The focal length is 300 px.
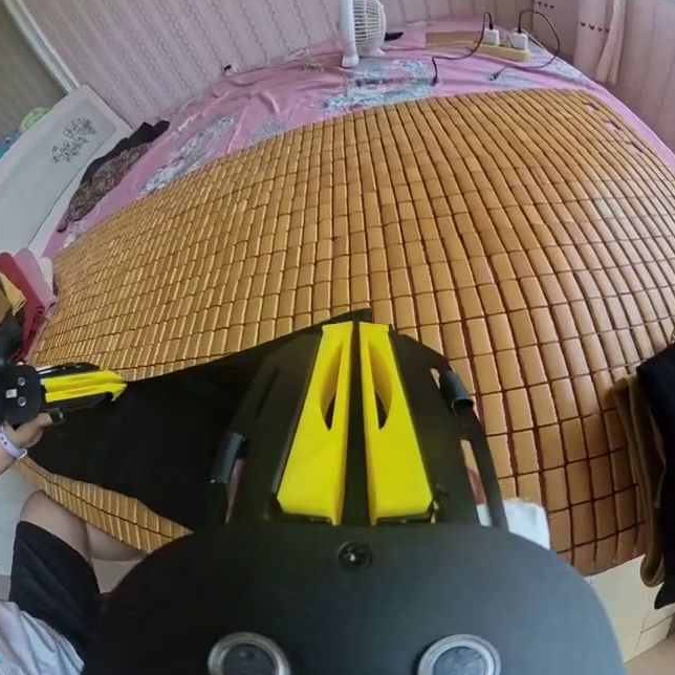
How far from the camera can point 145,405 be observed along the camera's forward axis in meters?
0.397

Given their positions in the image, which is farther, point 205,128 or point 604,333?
point 205,128

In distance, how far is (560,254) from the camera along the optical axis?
0.298 metres

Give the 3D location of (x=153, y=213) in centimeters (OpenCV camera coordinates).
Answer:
(-51.1, -33.4, 68.0)

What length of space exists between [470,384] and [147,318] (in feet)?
1.785

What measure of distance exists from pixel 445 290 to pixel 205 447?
13.78 inches

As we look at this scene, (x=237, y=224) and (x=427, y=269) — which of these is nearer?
(x=427, y=269)

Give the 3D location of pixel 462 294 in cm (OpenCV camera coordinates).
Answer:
(14.5, -5.0, 31.9)

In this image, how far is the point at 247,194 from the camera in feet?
1.789

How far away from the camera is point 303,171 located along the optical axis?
0.523 meters

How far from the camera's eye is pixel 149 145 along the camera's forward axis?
1.081 meters

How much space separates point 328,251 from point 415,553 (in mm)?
402

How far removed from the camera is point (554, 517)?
19.9 cm

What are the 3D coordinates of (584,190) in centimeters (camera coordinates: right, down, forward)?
(38.4, -22.7, 32.3)

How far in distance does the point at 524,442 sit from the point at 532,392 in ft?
0.167

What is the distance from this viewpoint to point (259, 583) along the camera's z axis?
0.136 feet

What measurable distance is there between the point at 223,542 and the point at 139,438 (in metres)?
0.443

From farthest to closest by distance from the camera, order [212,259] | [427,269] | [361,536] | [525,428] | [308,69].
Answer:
[308,69]
[212,259]
[427,269]
[525,428]
[361,536]

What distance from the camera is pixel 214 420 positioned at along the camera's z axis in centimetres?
34.7

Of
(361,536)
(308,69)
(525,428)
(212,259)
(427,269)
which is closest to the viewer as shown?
(361,536)

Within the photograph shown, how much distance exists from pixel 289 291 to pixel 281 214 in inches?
6.93

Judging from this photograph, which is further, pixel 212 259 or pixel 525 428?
pixel 212 259

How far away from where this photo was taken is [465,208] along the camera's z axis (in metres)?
0.371
